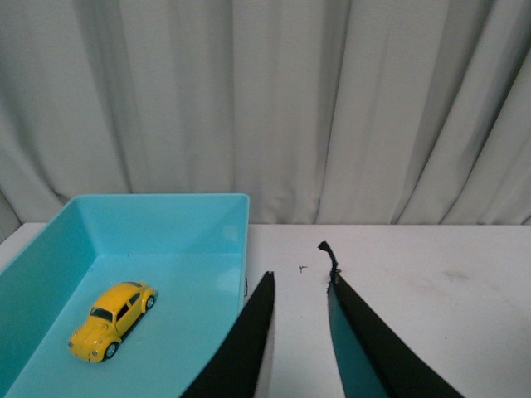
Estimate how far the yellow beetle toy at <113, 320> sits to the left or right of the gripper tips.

Probably 0.172 metres left.

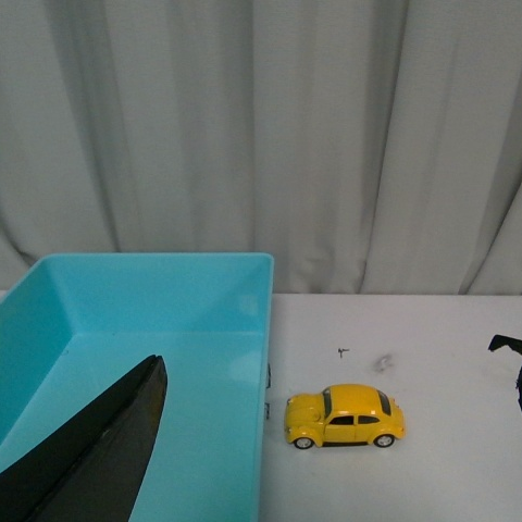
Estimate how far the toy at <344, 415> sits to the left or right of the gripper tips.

Probably 0.033 metres right.

